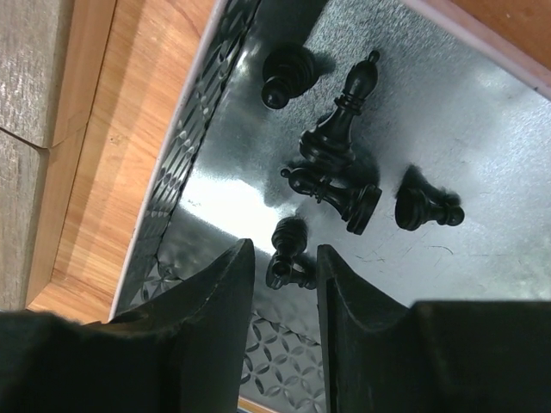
[request] Is the camera closer to the spot at pixel (195, 225) than to the spot at pixel (349, 27)? Format: JSON
[reply] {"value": false}
[request] camera to the spot at pixel (270, 165) distance pls
Answer in centimeters. Format: JSON
[reply] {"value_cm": 14.5}
[request] At what distance from the camera does the spot at pixel (209, 70) appear, in centimeters? Format: JSON
[reply] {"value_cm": 9.6}
[request] closer one? the spot at pixel (52, 273) / the spot at pixel (193, 134)
Format: JSON
[reply] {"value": "spot at pixel (193, 134)"}
[request] What is the distance between the camera and the spot at pixel (424, 24), in centimeters? Format: JSON
[reply] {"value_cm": 10.3}
